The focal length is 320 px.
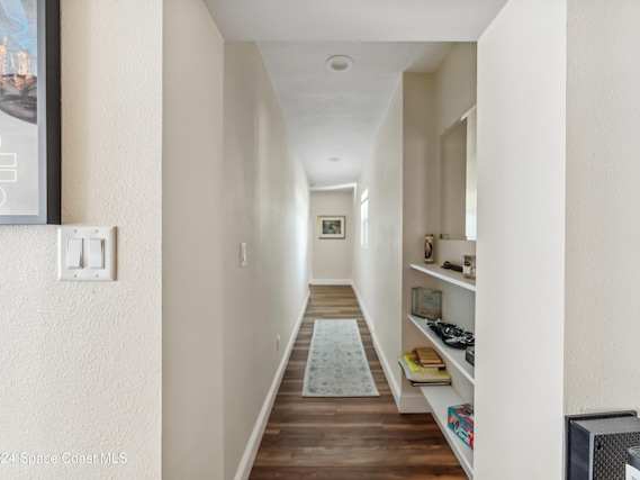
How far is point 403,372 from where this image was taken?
7.60 feet

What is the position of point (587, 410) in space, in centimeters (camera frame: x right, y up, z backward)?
(69, -44, -79)

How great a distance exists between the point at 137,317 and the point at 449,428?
163cm

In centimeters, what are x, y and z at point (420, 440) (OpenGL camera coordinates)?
(65, -129, -202)

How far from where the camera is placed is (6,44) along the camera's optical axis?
79 centimetres

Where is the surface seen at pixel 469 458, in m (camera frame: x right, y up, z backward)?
(0.70, -1.02, -1.45)

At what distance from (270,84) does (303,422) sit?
2.51 m

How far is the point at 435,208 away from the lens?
7.58ft

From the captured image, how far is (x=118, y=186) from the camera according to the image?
0.84m

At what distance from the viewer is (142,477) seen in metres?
0.84

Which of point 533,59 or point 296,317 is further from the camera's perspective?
point 296,317

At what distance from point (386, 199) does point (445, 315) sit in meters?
1.33

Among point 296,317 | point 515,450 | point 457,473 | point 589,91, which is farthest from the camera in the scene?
point 296,317

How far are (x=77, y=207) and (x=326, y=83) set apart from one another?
83.8 inches

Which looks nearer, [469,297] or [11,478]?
[11,478]

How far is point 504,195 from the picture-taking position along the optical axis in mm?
1044

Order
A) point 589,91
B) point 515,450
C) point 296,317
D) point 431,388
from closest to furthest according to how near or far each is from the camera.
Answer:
point 589,91, point 515,450, point 431,388, point 296,317

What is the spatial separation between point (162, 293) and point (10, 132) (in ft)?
1.72

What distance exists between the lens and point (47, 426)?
849 mm

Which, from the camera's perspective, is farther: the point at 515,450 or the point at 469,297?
the point at 469,297

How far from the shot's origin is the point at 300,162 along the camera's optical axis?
194 inches

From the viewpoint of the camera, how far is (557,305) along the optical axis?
80 centimetres

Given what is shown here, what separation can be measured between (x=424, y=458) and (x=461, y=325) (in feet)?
2.66
